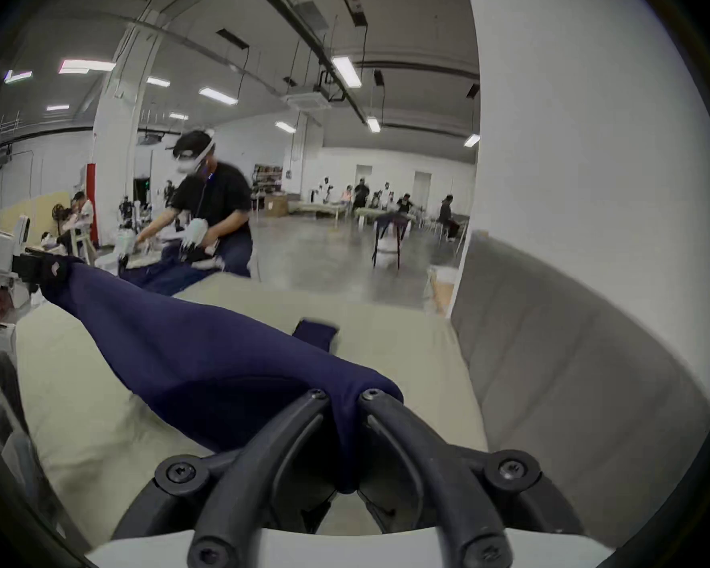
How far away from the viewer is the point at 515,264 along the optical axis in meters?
0.399

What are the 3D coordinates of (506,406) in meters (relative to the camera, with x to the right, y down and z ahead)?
(0.288, 0.233, 0.332)

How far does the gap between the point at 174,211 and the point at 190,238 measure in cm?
41.2

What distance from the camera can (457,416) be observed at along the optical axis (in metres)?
0.430

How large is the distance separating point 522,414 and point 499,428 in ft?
0.251

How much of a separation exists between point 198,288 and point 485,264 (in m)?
1.063

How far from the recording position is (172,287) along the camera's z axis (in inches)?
32.03

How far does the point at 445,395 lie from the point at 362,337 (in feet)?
0.986

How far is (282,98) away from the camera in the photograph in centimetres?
418.2

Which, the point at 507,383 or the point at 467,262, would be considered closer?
the point at 507,383

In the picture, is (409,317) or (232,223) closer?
(409,317)

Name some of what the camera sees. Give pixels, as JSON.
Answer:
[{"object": "fabric", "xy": [211, 357]}]

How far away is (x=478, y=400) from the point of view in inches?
17.47

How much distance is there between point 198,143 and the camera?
0.927 metres

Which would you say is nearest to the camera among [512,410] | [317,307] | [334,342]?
[512,410]

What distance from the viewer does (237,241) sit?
1.240 meters

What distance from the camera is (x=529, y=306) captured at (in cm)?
33.5

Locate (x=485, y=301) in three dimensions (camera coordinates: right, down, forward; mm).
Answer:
(332, 46, 522)
